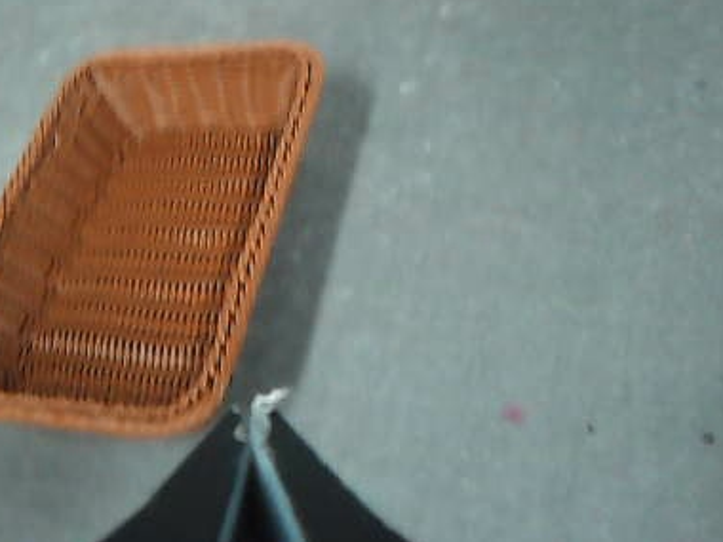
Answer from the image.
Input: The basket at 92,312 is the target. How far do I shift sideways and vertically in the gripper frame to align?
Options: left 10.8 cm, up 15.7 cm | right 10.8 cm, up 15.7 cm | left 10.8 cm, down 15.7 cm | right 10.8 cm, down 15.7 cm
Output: left 10.8 cm, down 15.7 cm
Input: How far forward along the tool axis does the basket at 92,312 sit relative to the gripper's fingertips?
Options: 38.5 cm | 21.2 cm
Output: 38.5 cm
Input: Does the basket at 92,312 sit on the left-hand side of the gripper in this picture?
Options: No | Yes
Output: Yes
